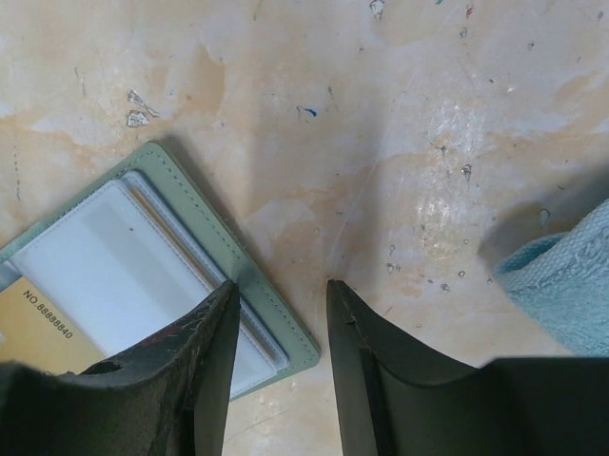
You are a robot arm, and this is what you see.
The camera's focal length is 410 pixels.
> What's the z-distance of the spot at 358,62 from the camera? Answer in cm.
12.4 cm
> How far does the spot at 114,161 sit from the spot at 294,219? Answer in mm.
67 mm
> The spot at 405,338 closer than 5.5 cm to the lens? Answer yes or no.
no
